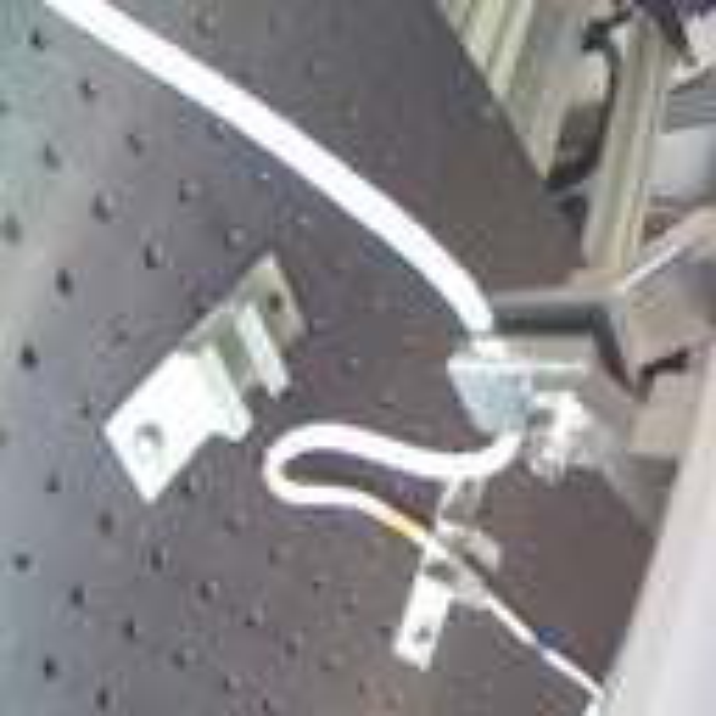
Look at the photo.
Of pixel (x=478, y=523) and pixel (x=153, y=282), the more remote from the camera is pixel (x=478, y=523).
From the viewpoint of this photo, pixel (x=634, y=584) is 46.8cm away.
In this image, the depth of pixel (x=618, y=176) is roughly 49.5cm.
